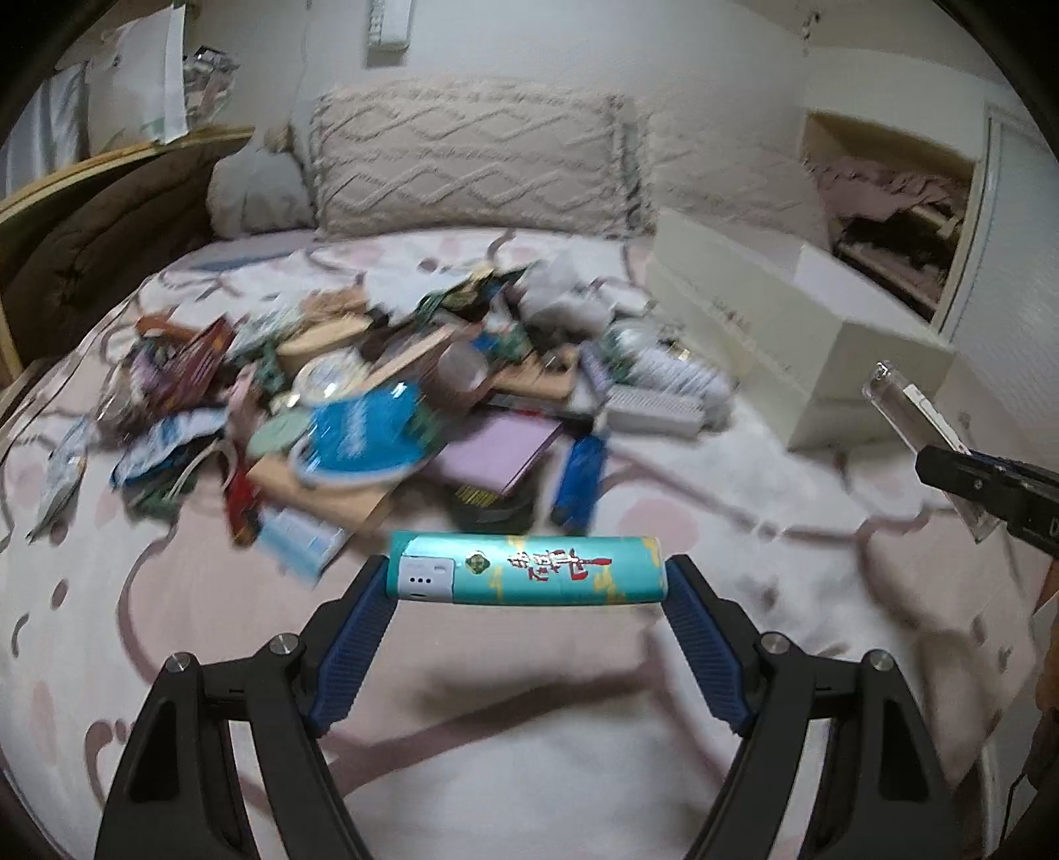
- Judging by the image, how wide do you think the teal tube is, in centimeters?
- Looks like 1.9 centimetres.
- How far away from the viewer does the teal tube sit, in centimeters?
- Roughly 10.7 centimetres from the viewpoint.
